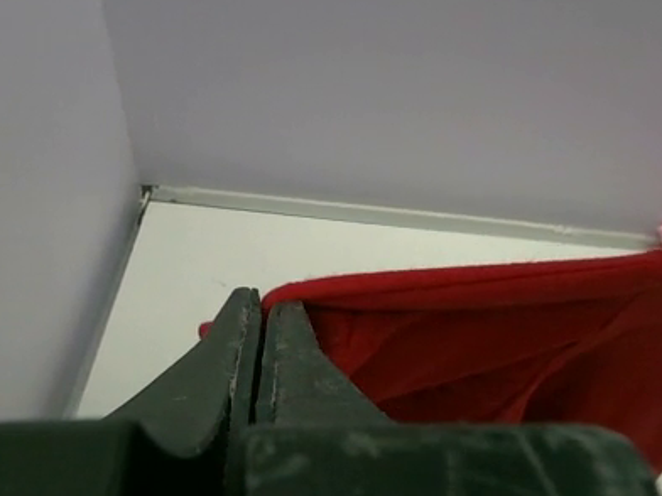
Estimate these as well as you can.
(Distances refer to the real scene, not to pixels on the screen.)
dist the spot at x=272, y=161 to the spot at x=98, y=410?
It comes to 400 millimetres.
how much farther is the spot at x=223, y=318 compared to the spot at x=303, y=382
I'd say 29 millimetres.
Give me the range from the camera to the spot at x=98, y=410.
About 727 millimetres from the camera.
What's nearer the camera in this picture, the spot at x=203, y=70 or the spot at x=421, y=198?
The spot at x=203, y=70 is closer.
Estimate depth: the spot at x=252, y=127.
Estimated at 876 millimetres.
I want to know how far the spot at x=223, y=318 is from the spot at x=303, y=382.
Estimated: 34 millimetres.
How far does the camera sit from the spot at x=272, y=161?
Its depth is about 920 millimetres.
